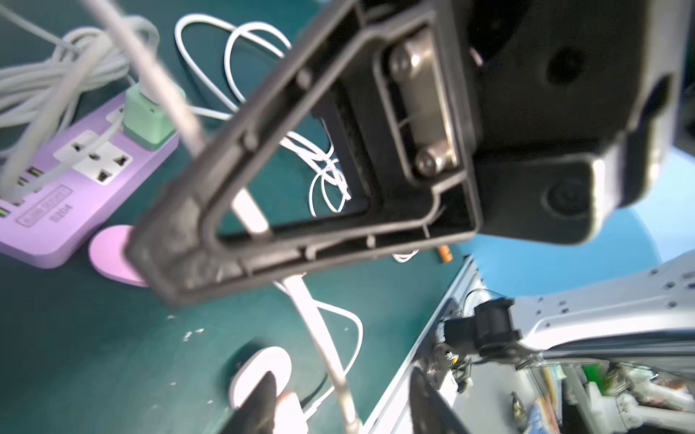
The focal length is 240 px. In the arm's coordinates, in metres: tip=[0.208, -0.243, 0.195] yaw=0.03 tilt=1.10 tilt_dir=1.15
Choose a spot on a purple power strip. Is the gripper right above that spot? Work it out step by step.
Purple power strip: pixel (78, 192)
Where the gripper would land: (211, 370)
Error right in the picture ≈ -0.122 m
Error up in the picture ≈ 0.109 m
Picture right, in the arm's axes = (cos(yaw), sin(yaw)) = (cos(0.03), sin(0.03)) = (1.000, 0.030)
Picture up, in the arm's axes = (-sin(yaw), cos(yaw)) = (-0.030, 1.000)
Move = error right × picture right + error up × picture up = -0.122 × (1.000, 0.030) + 0.109 × (-0.030, 1.000) = (-0.125, 0.105) m
Target = tip + move = (0.208, -0.243) + (-0.125, 0.105) = (0.083, -0.138) m
Distance to move = √((-0.125)² + 0.105²) = 0.163 m
Lined up (within 0.02 m)? 0.163 ≥ 0.02, so no
